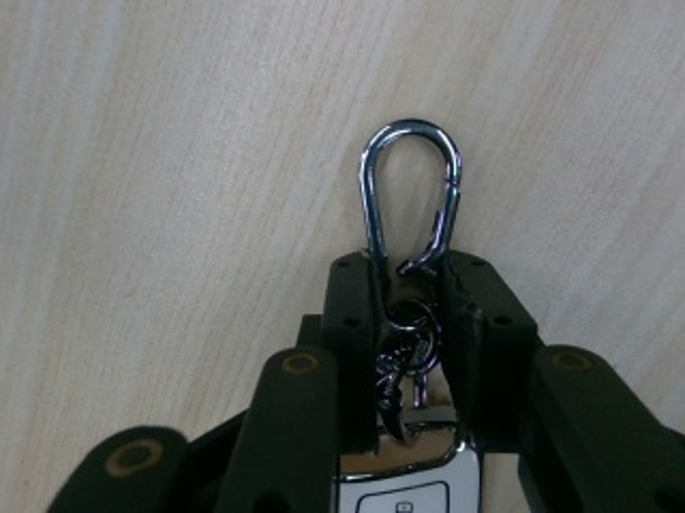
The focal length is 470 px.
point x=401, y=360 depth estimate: 3 in
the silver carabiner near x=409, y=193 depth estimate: 4 in
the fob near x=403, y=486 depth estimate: 3 in
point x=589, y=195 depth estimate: 4 in
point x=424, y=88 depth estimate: 4 in
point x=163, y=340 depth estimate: 5 in
